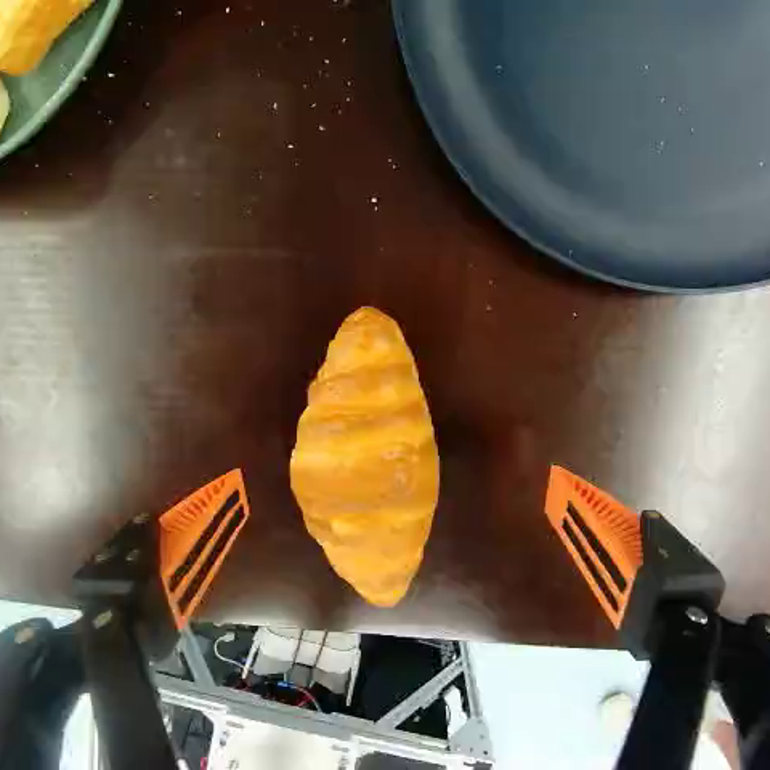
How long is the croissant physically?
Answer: 5.3 in.
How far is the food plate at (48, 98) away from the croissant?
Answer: 8.4 in.
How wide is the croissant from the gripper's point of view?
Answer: 2.5 in.
